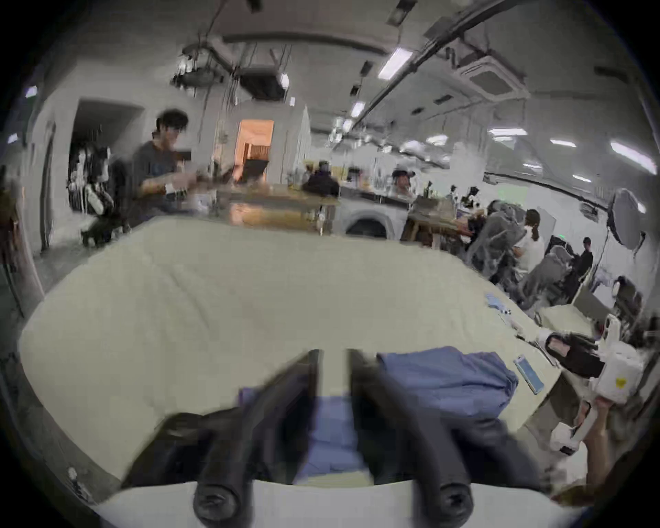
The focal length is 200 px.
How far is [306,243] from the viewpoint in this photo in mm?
820

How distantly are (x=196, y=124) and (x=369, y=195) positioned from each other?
579.0cm

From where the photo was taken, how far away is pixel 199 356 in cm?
26.7

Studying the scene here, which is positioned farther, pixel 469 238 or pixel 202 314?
pixel 469 238

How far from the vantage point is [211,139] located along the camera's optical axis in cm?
416.2

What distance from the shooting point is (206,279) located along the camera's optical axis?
1.471 feet

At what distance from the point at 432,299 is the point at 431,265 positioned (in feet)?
1.116

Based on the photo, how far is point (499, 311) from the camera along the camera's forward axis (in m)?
0.614

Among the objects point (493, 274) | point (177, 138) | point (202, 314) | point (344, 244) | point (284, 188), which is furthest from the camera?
point (177, 138)

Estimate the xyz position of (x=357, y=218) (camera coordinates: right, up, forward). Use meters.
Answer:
(0.209, 0.357, 1.461)

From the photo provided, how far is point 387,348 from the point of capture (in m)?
0.385

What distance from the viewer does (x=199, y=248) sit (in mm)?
577

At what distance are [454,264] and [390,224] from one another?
642 mm

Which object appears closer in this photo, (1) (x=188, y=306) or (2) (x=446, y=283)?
(1) (x=188, y=306)

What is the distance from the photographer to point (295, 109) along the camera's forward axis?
4.679 m

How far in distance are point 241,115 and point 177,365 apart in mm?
6771

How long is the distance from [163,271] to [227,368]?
1.209ft

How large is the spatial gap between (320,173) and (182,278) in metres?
1.096

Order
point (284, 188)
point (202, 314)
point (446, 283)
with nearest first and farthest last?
point (202, 314) → point (446, 283) → point (284, 188)

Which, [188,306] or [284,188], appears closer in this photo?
[188,306]

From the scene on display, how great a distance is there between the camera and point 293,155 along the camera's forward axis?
17.670 ft

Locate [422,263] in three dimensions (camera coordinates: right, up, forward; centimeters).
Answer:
(45.4, 0.6, 89.2)

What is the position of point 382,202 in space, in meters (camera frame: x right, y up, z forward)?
(0.391, 0.472, 1.400)
